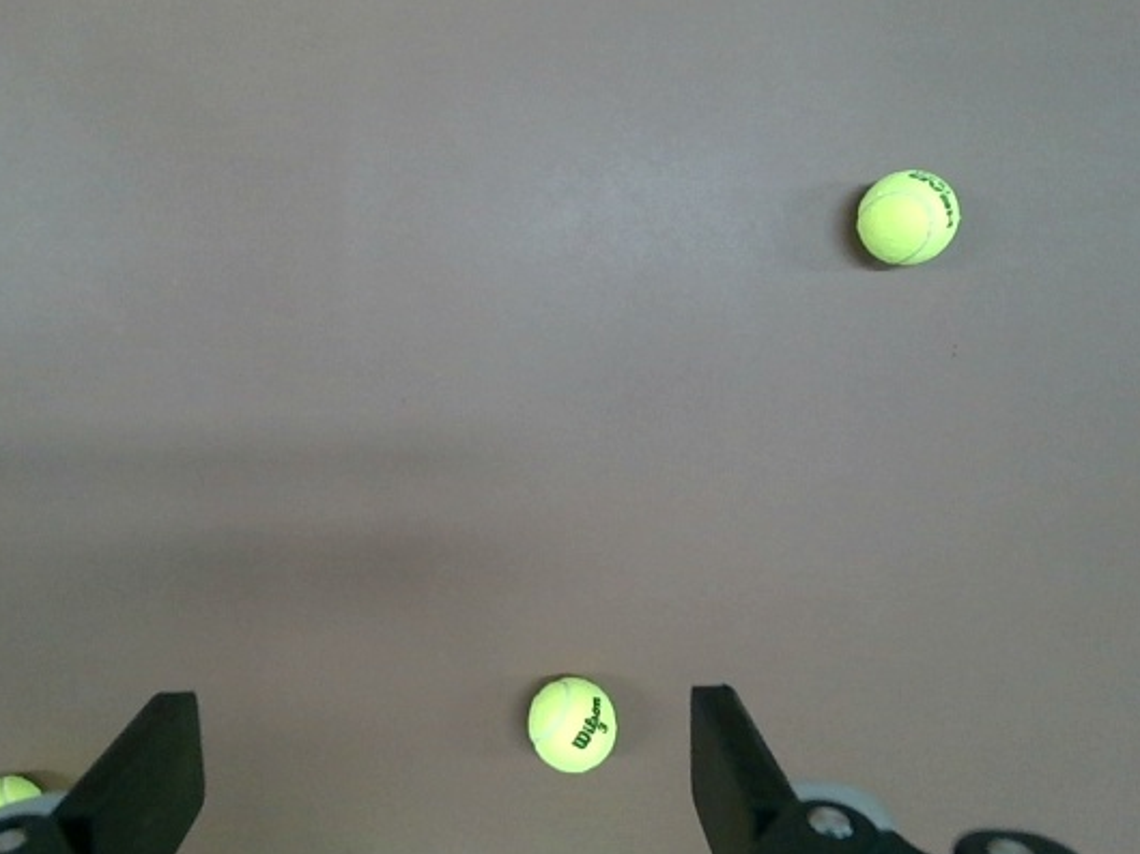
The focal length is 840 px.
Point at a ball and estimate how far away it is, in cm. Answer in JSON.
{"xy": [910, 211], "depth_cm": 57.4}
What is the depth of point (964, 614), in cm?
66.0
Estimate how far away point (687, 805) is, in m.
0.68
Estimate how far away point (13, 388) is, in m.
0.65
